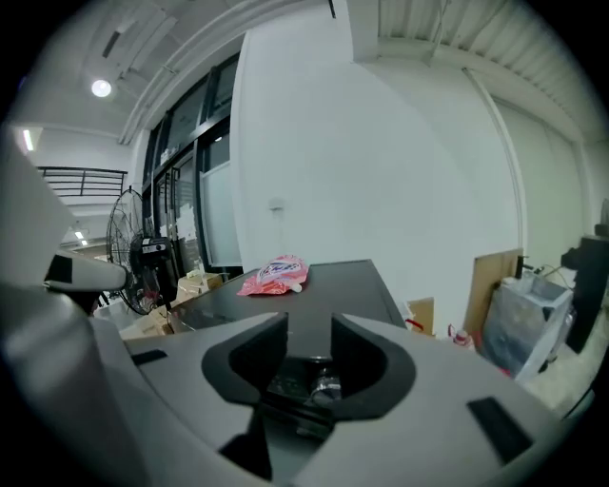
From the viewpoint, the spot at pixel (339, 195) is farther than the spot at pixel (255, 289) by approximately 43 centimetres.
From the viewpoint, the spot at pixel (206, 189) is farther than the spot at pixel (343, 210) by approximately 72 centimetres.
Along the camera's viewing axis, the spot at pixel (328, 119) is 78 centimetres out.
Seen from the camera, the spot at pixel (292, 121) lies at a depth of 85 centimetres.
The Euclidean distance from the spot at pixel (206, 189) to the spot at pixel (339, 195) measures 170 centimetres.
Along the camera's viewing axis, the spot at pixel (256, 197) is 100 centimetres out.
